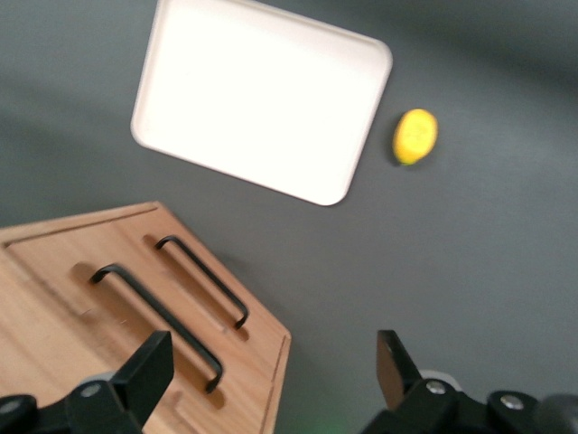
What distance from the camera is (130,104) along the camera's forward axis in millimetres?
592

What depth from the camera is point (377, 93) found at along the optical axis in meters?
0.551

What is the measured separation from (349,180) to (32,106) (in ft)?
1.878

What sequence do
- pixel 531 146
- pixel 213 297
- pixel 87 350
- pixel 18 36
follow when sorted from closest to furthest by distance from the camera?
1. pixel 87 350
2. pixel 213 297
3. pixel 531 146
4. pixel 18 36

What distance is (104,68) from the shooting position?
58.6 centimetres

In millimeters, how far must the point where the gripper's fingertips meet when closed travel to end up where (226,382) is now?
281

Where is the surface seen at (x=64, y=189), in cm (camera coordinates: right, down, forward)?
(-41.7, -5.1, 62.9)

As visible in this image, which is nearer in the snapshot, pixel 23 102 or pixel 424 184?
pixel 424 184

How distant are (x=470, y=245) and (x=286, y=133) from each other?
1.170 feet

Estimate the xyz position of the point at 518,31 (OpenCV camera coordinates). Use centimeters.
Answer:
(33.9, -28.0, 51.8)

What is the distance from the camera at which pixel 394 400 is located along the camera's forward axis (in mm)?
111

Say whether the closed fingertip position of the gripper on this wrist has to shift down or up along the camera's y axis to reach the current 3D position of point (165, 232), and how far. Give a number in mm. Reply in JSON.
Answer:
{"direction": "up", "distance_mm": 29}

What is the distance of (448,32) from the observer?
1.730ft

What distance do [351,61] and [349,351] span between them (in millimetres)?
494

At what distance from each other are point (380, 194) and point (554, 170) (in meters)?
0.274

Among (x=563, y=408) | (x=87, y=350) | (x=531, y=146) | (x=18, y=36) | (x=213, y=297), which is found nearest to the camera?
(x=563, y=408)

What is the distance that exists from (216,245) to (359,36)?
0.417 metres

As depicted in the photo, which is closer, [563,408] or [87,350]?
[563,408]

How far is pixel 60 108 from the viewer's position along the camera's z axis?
60.5 centimetres

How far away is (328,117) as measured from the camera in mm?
564

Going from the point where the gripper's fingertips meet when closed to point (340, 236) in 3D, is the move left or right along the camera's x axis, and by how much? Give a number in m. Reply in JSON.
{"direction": "right", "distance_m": 0.089}

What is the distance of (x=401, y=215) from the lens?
57.9cm

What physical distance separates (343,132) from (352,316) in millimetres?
317

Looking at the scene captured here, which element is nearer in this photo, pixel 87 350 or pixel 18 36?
pixel 87 350

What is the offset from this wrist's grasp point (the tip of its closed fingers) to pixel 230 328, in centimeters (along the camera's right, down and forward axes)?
(-7.8, 10.2, 33.1)

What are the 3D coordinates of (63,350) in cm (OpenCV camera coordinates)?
(-19.7, 11.4, 29.5)

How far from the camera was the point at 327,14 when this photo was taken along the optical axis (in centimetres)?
53.9
